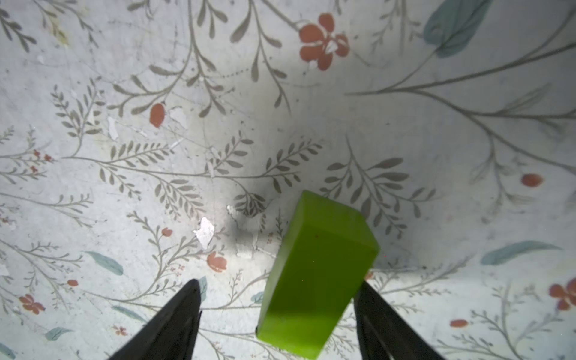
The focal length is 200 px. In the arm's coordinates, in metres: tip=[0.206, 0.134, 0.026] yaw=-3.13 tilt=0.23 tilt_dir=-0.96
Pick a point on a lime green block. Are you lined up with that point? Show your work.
Lime green block: pixel (314, 274)
Spot straight below the gripper: (275, 290)
Offset right in the image ≈ 0.016 m
Offset up in the image ≈ 0.020 m
Image right, in the arm's axes = (cos(yaw), sin(yaw)) = (cos(-3.13), sin(-3.13)) = (-1.000, -0.012)
Image up, in the arm's axes = (-sin(yaw), cos(yaw)) = (0.012, -1.000)
Move = offset right × image right + offset up × image up = 0.016 × (-1.000, -0.012) + 0.020 × (0.012, -1.000) = (-0.016, -0.020) m
New position = tip + move = (0.206, 0.134) + (-0.016, -0.020) = (0.190, 0.114) m
Distance to move = √((-0.016)² + (-0.020)²) = 0.026 m
Lined up (within 0.02 m)? 0.026 ≥ 0.02, so no
